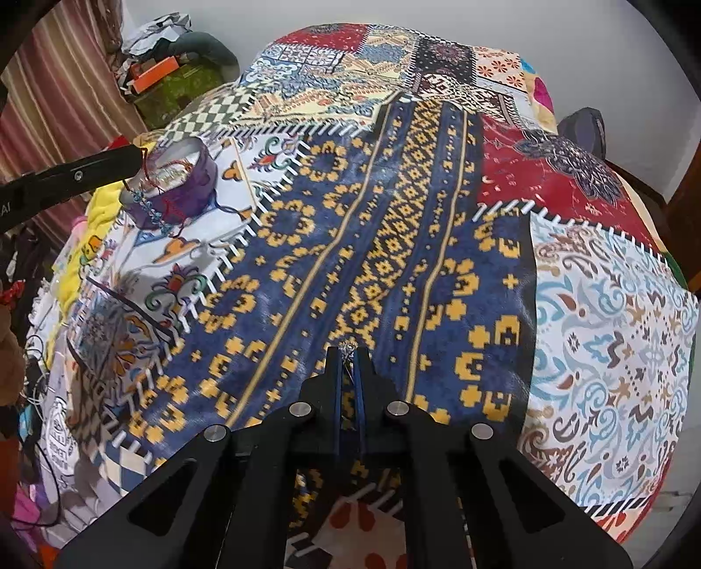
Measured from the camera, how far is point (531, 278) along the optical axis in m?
0.09

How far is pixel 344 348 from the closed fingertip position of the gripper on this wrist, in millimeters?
8

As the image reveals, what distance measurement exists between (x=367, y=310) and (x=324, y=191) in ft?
0.36

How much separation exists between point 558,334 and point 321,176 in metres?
0.20

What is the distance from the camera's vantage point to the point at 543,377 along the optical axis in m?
0.08

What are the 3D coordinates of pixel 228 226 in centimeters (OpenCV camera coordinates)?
(-8.5, -4.8, 18.8)

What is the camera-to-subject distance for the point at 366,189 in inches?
7.73

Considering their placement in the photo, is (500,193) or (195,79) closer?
(500,193)

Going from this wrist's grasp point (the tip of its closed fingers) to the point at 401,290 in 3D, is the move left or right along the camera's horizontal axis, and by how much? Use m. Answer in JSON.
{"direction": "right", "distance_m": 0.029}

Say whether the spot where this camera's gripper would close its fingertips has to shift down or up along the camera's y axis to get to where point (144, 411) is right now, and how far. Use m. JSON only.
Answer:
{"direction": "down", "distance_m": 0.028}

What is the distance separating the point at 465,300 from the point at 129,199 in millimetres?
281

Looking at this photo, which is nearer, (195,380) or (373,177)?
(195,380)

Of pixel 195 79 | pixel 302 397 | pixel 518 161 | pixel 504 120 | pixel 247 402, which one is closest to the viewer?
pixel 302 397

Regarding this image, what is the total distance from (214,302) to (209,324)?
16mm

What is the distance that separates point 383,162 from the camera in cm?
19.7

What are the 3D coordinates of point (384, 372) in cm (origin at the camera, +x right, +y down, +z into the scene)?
(1.9, 3.7, 11.6)

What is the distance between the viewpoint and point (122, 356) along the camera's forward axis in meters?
0.12

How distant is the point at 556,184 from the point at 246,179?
238 mm

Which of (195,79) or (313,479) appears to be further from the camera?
(195,79)

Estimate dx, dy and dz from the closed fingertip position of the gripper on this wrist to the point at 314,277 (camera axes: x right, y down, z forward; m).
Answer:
(-0.016, -0.043, 0.020)

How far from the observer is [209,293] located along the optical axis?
0.514 ft

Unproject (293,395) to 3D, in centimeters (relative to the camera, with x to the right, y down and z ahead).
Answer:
(-2.2, 4.9, 11.7)

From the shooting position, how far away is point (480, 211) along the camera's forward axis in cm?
13.9

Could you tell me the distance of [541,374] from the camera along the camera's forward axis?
0.259 ft

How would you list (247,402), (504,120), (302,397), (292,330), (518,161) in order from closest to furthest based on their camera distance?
(302,397) → (247,402) → (292,330) → (518,161) → (504,120)

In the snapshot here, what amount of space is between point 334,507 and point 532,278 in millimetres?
128

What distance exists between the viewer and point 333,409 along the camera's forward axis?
0.265ft
